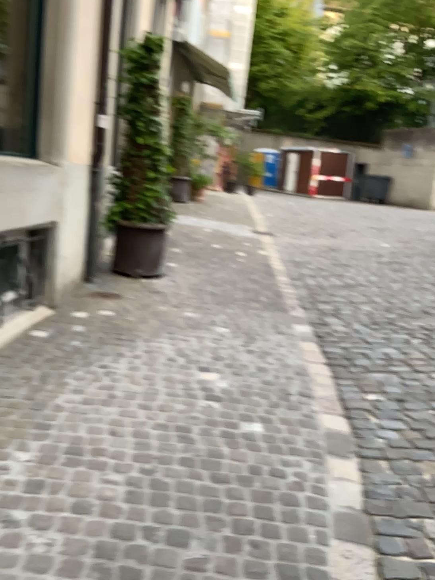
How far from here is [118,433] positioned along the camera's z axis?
2972 mm

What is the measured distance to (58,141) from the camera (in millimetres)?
4516

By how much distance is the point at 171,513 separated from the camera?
2.41m

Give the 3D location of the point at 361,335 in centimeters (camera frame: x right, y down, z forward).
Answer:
(112, 35, 497)

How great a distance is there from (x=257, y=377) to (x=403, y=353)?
1279mm

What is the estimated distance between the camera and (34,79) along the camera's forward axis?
14.8 feet

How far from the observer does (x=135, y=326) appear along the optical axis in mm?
4612

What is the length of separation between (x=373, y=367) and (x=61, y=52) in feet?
9.73

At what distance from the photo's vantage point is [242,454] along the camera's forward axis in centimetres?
293

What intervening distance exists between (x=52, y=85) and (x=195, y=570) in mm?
3423

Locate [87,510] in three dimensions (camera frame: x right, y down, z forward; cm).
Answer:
(-48, 83, 235)

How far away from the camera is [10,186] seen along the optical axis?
12.0 ft

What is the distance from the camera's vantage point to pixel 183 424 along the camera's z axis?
315cm

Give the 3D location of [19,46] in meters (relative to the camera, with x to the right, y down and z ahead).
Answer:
(-1.37, -1.69, 4.52)

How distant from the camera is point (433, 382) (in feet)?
13.2

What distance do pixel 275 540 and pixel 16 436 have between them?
4.07 feet
